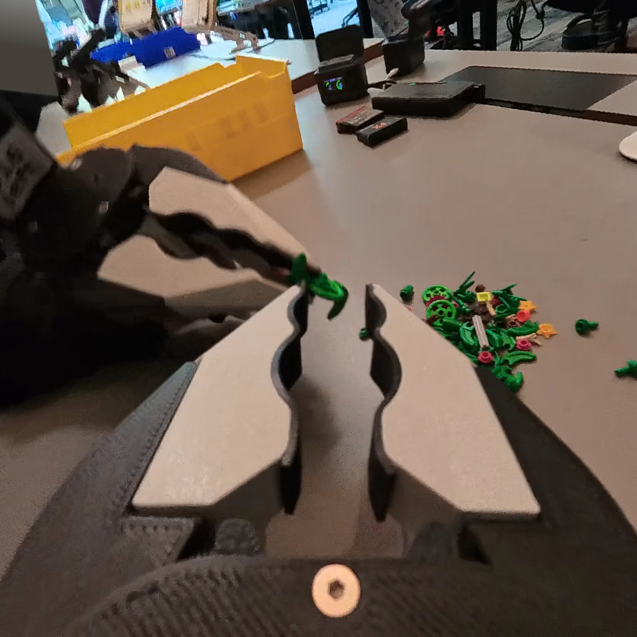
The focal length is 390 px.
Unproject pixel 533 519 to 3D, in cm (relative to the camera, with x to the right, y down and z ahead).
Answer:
(3.5, 3.2, 6.0)

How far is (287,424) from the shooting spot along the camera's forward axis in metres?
0.078

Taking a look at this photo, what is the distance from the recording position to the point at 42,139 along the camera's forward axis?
105.5cm

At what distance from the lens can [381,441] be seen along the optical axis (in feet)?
0.243

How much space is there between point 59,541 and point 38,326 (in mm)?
269

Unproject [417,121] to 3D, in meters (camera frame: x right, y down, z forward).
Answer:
(0.130, -0.252, 0.494)

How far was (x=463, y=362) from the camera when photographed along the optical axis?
9.2cm

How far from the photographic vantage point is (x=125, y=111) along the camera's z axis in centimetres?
58.9

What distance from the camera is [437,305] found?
0.244m

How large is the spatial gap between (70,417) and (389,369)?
267mm

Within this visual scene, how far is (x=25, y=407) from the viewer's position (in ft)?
0.992

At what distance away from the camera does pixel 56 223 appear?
7.96 inches

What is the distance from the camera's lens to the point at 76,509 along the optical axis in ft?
0.213

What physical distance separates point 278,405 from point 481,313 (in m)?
0.190

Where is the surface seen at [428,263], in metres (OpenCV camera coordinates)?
(0.084, -0.041, 0.288)

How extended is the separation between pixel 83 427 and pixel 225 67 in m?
0.575
